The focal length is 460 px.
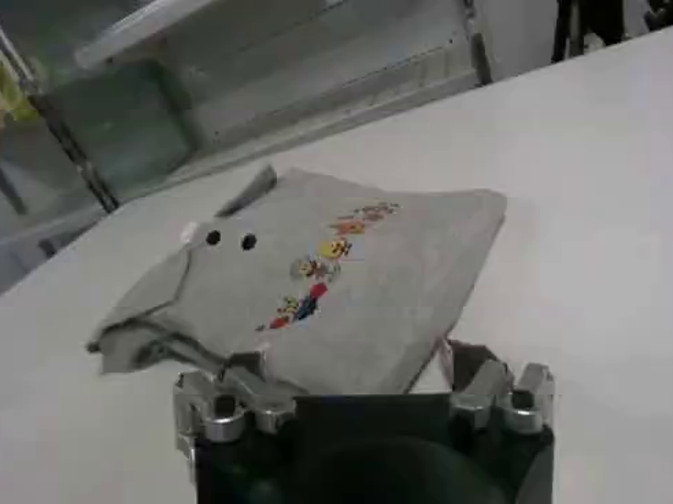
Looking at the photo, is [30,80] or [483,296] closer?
[483,296]

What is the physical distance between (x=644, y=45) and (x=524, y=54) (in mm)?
911

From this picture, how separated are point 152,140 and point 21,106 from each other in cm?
35.2

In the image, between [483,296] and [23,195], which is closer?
[483,296]

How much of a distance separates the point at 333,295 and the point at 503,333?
103mm

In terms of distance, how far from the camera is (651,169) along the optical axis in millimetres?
281

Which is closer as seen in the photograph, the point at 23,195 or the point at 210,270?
the point at 210,270

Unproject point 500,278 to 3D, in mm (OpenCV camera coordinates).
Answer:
(93, 15, 253)

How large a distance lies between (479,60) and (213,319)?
0.761 m

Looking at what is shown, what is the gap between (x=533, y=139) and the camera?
383 mm

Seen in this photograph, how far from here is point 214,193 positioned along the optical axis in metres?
0.662

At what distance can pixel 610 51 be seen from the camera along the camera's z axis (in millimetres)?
490

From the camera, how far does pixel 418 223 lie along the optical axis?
308mm

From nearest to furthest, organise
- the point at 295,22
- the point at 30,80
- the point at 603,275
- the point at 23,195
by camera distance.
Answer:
the point at 603,275, the point at 30,80, the point at 295,22, the point at 23,195

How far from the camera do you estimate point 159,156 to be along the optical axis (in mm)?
1427

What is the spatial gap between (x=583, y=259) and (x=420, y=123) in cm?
34.4

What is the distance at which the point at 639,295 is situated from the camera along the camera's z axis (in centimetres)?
20.7

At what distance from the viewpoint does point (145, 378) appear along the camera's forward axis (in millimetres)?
320

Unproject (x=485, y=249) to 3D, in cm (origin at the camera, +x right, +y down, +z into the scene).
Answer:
(9.1, -0.1, 27.5)

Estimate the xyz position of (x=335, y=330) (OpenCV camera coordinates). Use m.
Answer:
(-0.001, 0.045, 0.260)

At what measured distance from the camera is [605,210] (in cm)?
26.5

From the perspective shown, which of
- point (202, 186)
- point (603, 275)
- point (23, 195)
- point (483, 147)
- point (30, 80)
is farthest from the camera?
point (23, 195)

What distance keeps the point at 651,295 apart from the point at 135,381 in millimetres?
320
